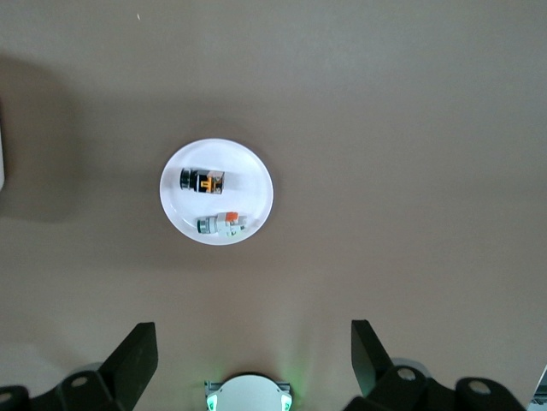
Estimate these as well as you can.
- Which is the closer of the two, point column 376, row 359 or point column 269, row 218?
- point column 376, row 359
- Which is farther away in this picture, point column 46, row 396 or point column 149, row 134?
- My answer is point column 149, row 134.
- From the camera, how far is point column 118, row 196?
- About 21.7 inches.
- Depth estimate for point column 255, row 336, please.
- Approximately 26.6 inches.
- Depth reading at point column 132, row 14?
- Approximately 18.0 inches.
